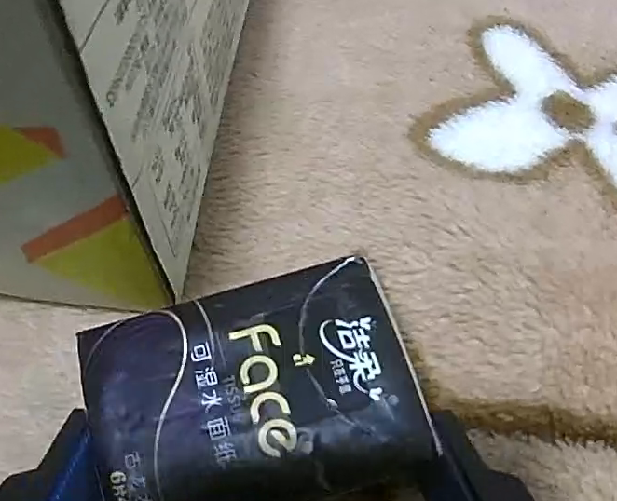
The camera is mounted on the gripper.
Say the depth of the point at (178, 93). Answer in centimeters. 11.6
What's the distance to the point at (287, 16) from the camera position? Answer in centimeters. 19.3
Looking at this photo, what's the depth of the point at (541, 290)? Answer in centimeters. 13.6
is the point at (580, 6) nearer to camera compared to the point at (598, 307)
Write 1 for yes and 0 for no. 0
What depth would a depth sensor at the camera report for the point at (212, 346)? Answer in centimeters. 10.7
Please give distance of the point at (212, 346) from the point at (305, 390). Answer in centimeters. 2.0
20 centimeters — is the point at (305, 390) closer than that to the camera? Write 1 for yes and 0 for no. 1
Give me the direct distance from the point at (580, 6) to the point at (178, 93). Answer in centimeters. 17.4
